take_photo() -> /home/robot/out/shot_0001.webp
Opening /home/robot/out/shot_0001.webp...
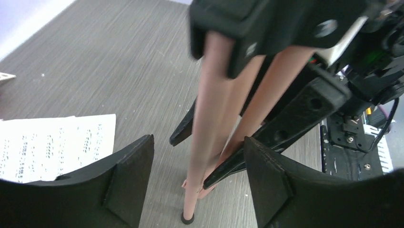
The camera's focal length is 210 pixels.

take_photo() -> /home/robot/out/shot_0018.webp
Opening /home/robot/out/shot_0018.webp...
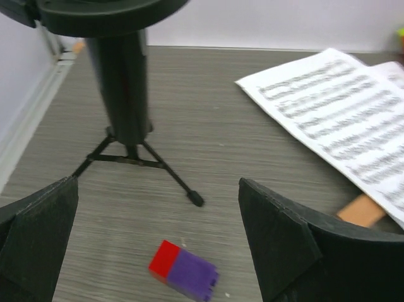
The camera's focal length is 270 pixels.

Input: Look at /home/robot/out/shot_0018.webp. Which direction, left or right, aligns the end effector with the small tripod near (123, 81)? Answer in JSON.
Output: {"estimate": "left"}
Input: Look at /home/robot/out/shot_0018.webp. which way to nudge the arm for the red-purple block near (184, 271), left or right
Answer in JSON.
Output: {"estimate": "right"}
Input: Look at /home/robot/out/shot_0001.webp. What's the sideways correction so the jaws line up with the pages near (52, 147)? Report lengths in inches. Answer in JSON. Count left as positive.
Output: {"left_in": 10}
